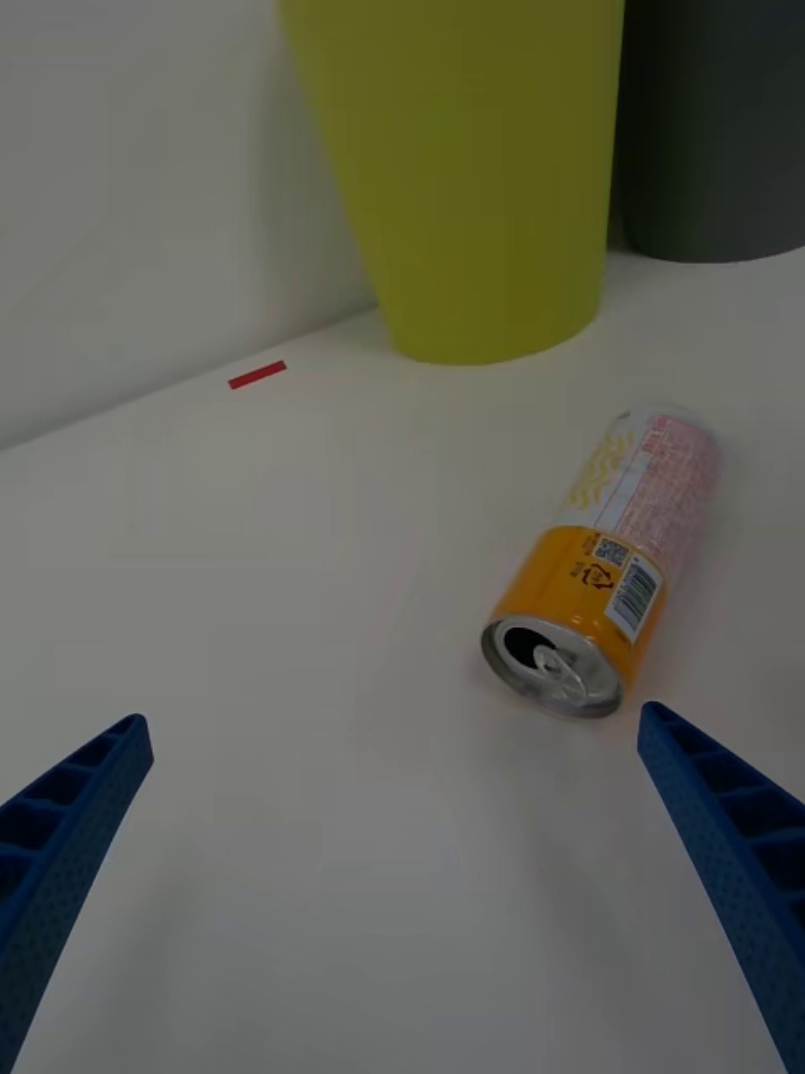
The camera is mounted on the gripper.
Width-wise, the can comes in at 46 millimeters.
